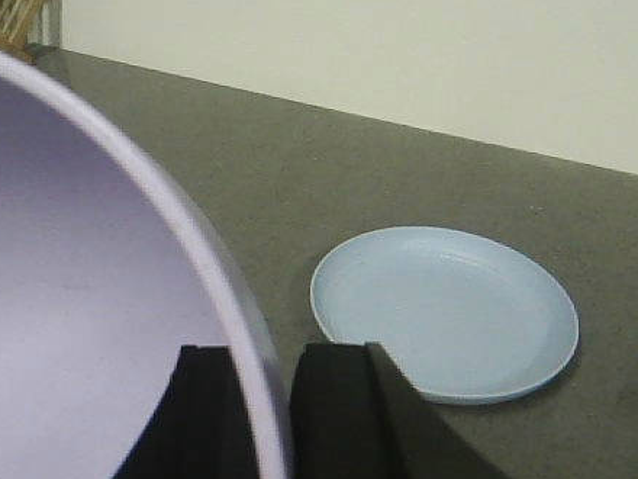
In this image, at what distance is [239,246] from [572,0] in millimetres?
474

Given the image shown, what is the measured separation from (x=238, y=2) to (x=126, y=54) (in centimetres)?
23.9

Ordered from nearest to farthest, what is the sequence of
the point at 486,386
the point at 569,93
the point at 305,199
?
1. the point at 486,386
2. the point at 305,199
3. the point at 569,93

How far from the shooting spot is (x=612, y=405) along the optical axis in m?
0.57

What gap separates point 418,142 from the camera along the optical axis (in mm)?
946

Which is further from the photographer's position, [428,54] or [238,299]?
[428,54]

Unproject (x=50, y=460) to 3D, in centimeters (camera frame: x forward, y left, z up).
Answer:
(15.0, 5.6, -4.6)

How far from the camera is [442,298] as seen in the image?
0.65m

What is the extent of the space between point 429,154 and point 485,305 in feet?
1.03

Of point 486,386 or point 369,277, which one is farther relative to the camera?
point 369,277

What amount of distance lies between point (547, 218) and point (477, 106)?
0.686 ft

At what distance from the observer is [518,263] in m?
0.68

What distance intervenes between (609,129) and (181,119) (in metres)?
0.54

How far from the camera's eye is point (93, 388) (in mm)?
149

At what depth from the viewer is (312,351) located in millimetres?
113

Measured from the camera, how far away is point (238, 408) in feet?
0.31

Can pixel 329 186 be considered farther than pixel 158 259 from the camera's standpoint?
Yes

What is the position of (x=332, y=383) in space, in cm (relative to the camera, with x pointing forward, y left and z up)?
(10.3, -0.2, -2.0)

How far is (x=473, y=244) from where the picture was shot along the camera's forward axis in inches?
27.67

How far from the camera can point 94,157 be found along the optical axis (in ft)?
0.41

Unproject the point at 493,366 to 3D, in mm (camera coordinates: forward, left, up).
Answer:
(592, -139, -101)

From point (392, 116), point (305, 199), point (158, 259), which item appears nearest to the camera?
point (158, 259)

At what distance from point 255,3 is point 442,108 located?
30.3cm
